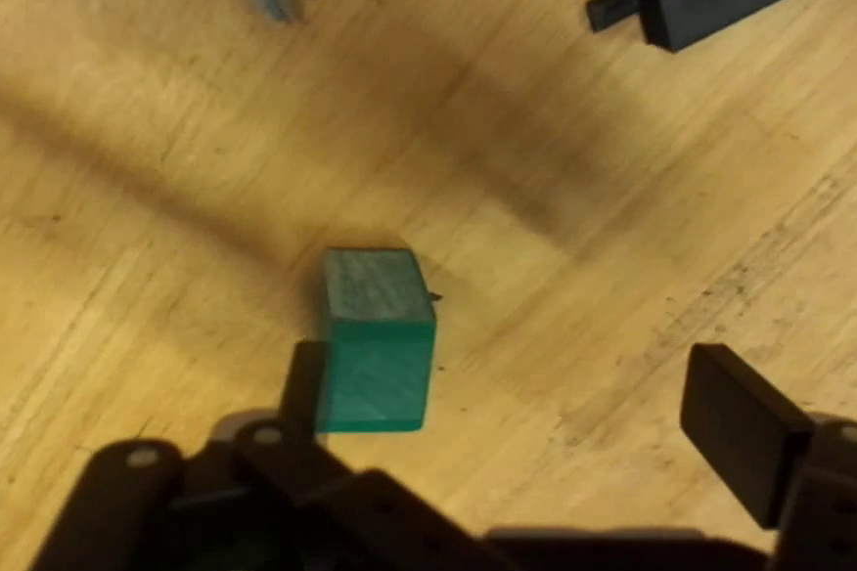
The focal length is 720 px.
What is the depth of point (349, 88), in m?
0.183
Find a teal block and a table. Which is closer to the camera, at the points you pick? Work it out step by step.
Teal block: at (379, 370), depth: about 17.7 cm
Table: at (42, 391), depth: about 21.5 cm
Compare the depths: 17.7 < 21.5
Answer: teal block
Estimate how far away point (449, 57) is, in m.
0.183
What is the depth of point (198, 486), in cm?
11.2
